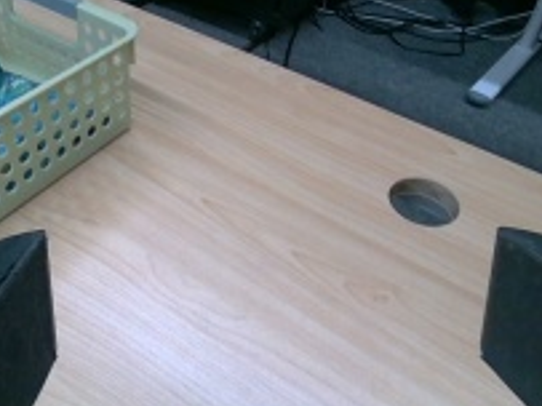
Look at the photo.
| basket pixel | (33,124) |
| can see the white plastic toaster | False. |
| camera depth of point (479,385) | 327 millimetres. |
